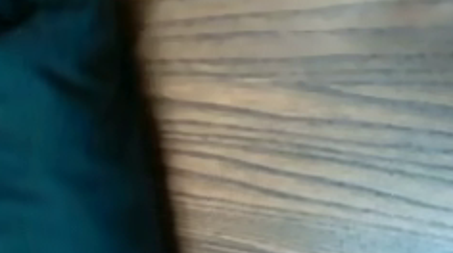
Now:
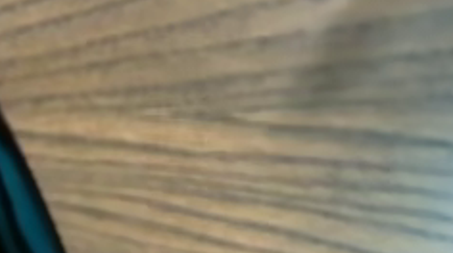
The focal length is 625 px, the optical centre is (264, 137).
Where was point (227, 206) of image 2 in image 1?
[302, 163]
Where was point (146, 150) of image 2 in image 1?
[235, 112]
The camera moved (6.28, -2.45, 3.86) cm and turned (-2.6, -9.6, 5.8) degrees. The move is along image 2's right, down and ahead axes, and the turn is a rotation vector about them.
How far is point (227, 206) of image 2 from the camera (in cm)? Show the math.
Match in image 1: (302, 163)
Lens distortion: small
With the camera's turn undone = (302, 163) rotated by (2.6, 9.6, -5.8) degrees = (410, 125)
Shift in x = 410 - 227 = 183 px
Pixels from centre = 410 - 264 = 146 px
Depth = (focal length × move right - pixels from centre × move ahead) / shift = (625 × 6.28 - 146 × 3.86) / 183 = (3925 - 563.56) / 183 = 3361.44 / 183 = 18.4 cm
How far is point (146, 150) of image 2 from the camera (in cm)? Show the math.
Match in image 1: (235, 112)
Lens distortion: small
With the camera's turn undone = (235, 112) rotated by (2.6, 9.6, -5.8) degrees = (336, 81)
Shift in x = 336 - 146 = 190 px
Pixels from centre = 336 - 264 = 72 px
Depth = (focal length × move right - pixels from centre × move ahead) / shift = (625 × 6.28 - 72 × 3.86) / 190 = (3925 - 277.92) / 190 = 3647.08 / 190 = 19.2 cm
